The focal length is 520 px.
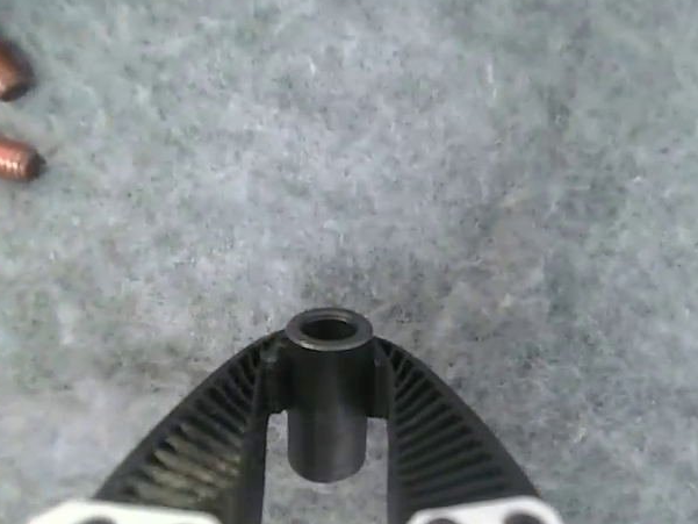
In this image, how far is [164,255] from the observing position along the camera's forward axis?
0.140 meters

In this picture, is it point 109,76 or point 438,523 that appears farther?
point 109,76

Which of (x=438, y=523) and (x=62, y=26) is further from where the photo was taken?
(x=62, y=26)

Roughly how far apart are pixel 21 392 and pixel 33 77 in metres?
0.081

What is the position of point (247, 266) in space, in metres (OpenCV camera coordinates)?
(-0.027, 0.001, 0.142)

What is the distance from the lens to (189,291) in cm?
14.0

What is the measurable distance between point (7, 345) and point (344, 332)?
8.7cm

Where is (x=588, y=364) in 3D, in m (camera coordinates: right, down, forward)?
(0.067, 0.029, 0.145)

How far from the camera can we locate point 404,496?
82mm

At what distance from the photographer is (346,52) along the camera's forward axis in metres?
0.144

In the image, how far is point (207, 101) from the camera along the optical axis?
0.465ft

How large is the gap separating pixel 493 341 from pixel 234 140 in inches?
3.53

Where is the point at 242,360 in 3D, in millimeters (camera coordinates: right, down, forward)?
(-23, 22, 115)

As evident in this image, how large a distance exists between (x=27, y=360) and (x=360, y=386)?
0.087 m

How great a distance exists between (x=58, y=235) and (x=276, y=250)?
5.6 centimetres

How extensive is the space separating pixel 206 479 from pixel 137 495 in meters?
0.010

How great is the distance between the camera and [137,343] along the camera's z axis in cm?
13.9

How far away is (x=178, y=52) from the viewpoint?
5.56 inches

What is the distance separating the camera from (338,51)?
0.473ft

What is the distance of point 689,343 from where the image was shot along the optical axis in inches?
5.78
